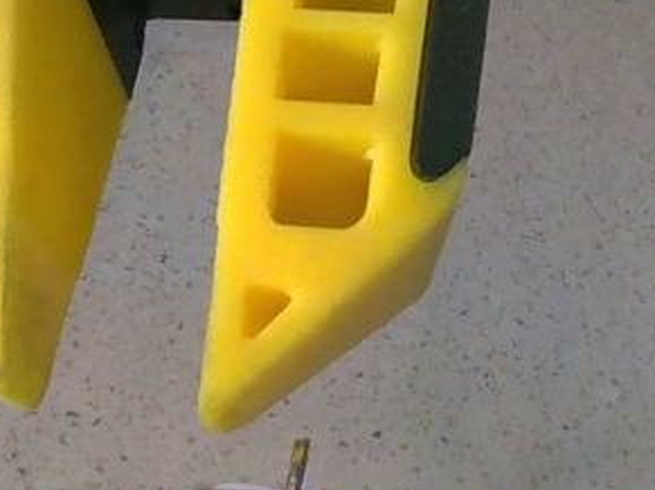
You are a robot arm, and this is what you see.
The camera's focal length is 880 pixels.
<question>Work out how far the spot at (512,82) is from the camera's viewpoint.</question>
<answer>531 mm</answer>
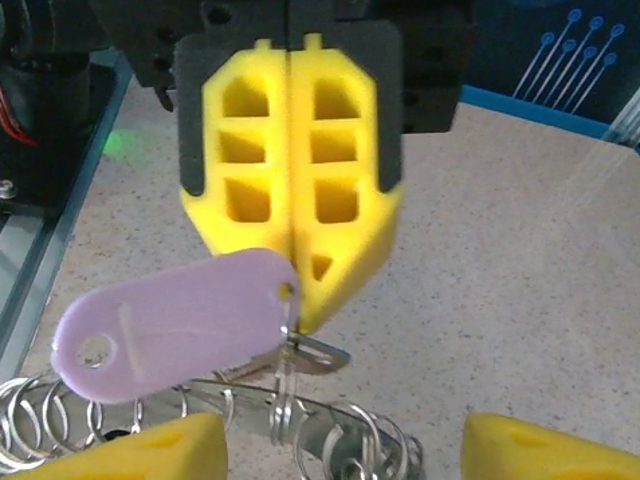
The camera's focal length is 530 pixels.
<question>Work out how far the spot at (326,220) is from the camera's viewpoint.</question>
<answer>127 mm</answer>
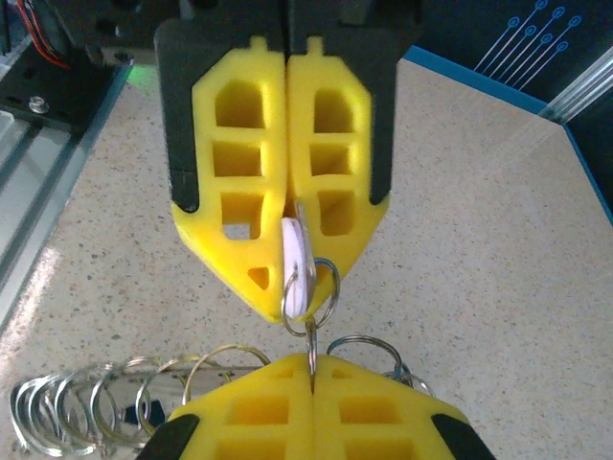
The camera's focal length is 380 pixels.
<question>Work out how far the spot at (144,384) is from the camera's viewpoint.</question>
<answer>235 mm</answer>
